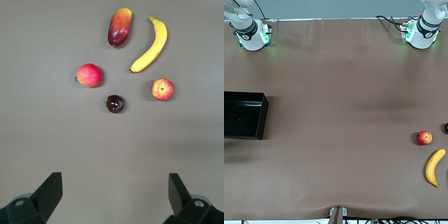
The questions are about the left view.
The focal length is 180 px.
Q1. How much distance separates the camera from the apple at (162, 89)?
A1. 0.55 m

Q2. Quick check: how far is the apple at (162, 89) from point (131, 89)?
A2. 0.12 m

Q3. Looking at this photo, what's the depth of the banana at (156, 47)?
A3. 0.56 m

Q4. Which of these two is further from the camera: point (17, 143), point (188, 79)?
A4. point (17, 143)

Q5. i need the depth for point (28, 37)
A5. 0.66 m

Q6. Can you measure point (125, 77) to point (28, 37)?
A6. 0.37 m

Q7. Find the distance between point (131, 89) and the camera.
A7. 0.62 m

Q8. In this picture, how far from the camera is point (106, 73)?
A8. 0.63 m

